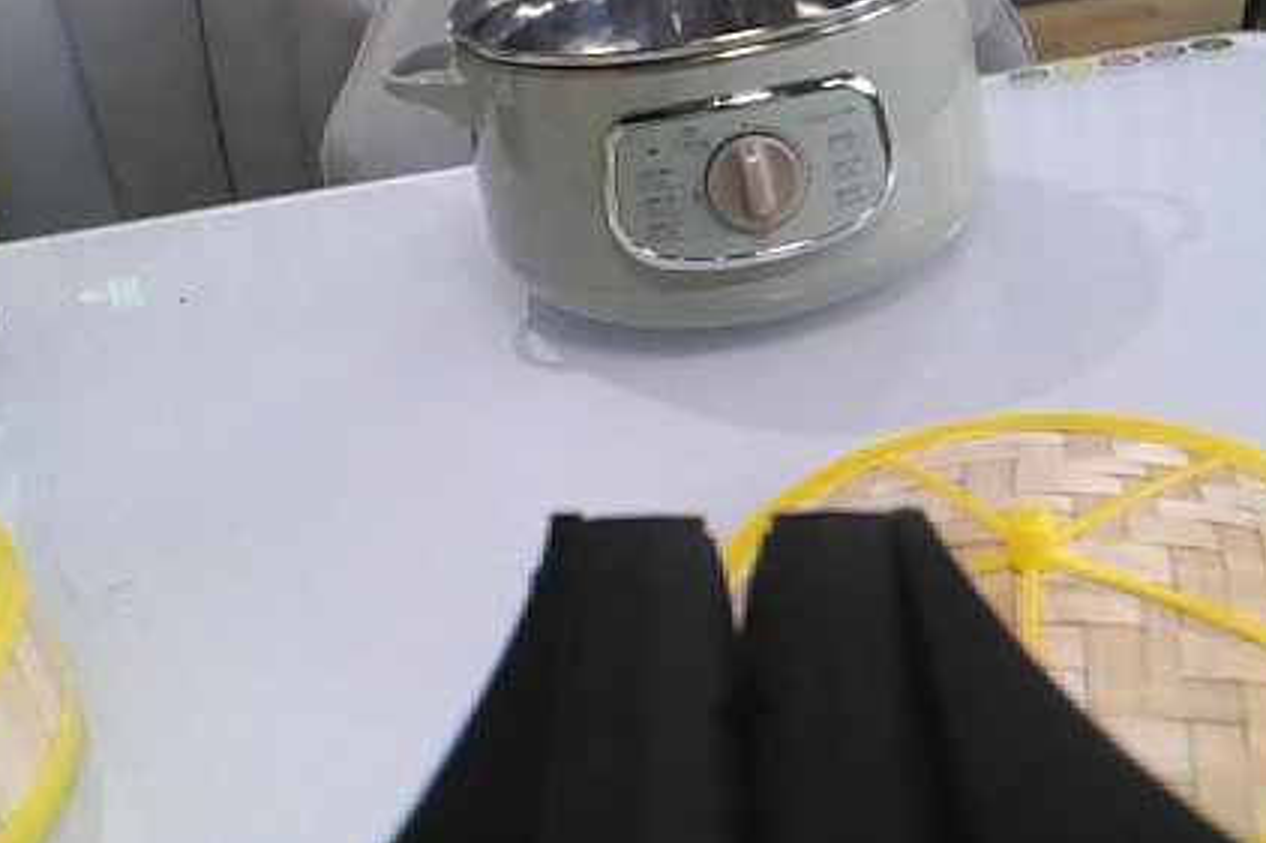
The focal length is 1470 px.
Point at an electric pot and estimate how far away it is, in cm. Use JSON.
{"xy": [715, 100], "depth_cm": 59.4}
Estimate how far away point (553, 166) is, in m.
0.623
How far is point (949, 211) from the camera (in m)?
0.667
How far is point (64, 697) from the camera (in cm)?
47.8
